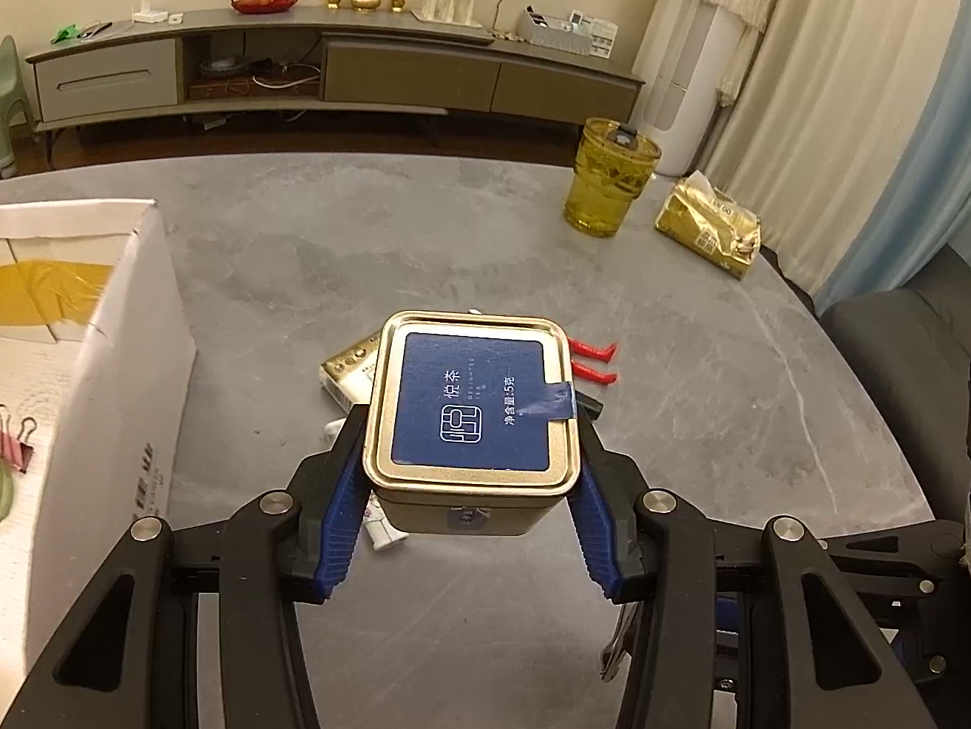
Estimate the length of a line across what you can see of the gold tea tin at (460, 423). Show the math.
True size ≈ 4.7 cm
Opposite edges: (368, 420), (577, 428)
Apparent size = √((577 − 368)² + (428 − 420)²) = 209 px
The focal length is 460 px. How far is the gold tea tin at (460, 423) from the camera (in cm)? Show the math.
Distance = focal length × true size ÷ apparent size = 460 × 4.7 ÷ 209 = 10.3 cm
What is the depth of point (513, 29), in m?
1.623
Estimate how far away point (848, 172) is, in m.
1.139
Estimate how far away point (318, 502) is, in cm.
7.9
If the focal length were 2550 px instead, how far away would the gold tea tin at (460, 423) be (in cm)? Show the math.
Distance = focal length × true size ÷ apparent size = 2550 × 4.7 ÷ 209 = 57.3 cm
